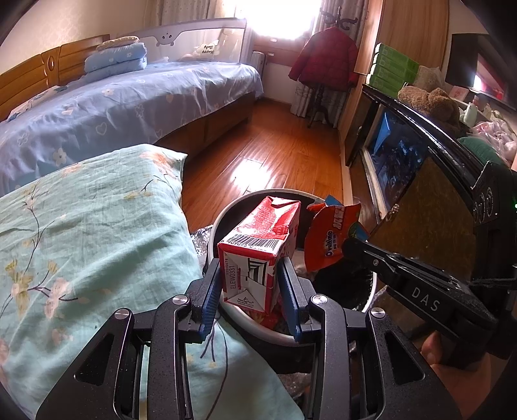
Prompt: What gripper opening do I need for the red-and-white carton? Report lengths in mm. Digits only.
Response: 32

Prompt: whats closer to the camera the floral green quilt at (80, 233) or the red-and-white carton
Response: red-and-white carton

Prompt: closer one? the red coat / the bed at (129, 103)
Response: bed

